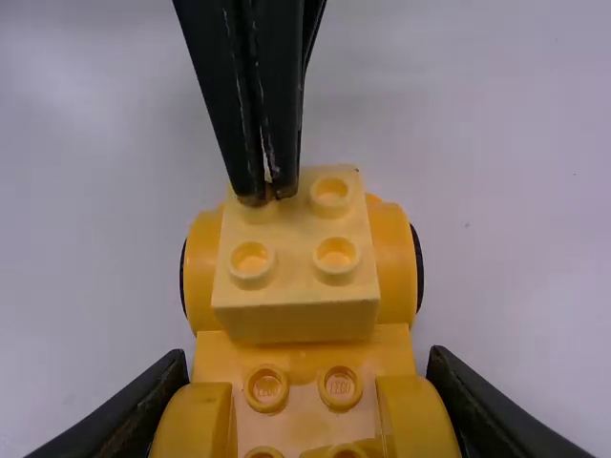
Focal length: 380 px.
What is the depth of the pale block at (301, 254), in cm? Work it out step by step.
Real size ~ 3.2 cm
Edge pixels: (218, 259), (374, 251)
Size in pixels = sqrt((374 - 218)**2 + (259 - 251)**2) = 156 px
Depth = focal length * real size / size in pixels = 380 * 3.2 / 156 = 7.8 cm
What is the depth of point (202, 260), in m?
0.087
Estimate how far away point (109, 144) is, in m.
0.160
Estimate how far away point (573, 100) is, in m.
0.161
